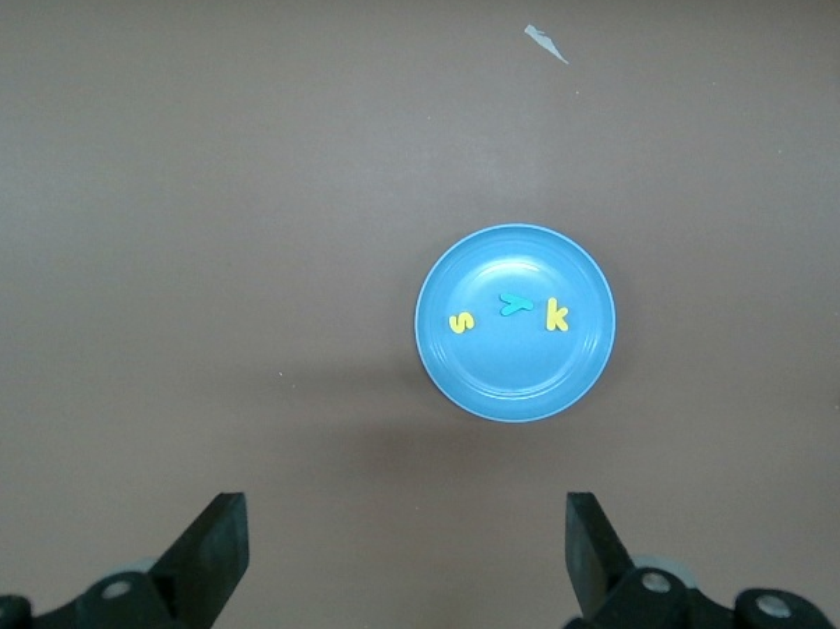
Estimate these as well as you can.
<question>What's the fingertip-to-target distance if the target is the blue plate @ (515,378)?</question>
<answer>39.9 cm.</answer>
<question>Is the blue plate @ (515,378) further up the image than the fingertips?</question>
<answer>Yes.</answer>
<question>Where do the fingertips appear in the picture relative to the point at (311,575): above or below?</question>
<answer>Above.</answer>
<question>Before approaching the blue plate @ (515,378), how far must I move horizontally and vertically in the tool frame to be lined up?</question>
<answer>Right 8.4 cm; down 5.2 cm.</answer>
